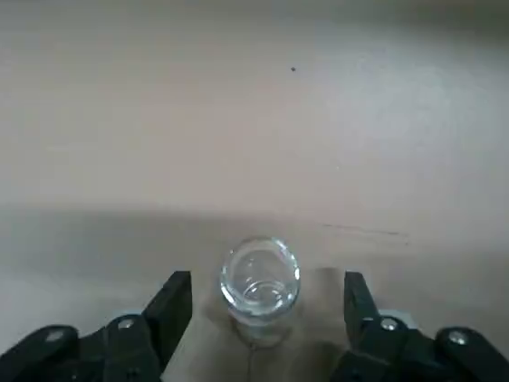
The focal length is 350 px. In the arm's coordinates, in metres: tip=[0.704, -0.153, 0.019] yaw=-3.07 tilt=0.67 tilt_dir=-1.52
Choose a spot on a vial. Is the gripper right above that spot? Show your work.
Vial: at (261, 283)
Where the gripper would land: (269, 283)
Error right in the image ≈ 0.000 m
Error up in the image ≈ -0.011 m
Image right, in the arm's axes = (cos(yaw), sin(yaw)) = (cos(-3.07), sin(-3.07)) = (-0.997, -0.072)
Image up, in the arm's axes = (-sin(yaw), cos(yaw)) = (0.072, -0.997)
Move = error right · image right + error up · image up = 0.000 · (-0.997, -0.072) + (-0.011) · (0.072, -0.997) = (-0.001, 0.011) m
New position = tip + move = (0.704, -0.153) + (-0.001, 0.011) = (0.703, -0.142) m
Length of the move = √((-0.001)² + 0.011²) = 0.011 m
Lined up (within 0.02 m)? 0.011 < 0.02, so yes
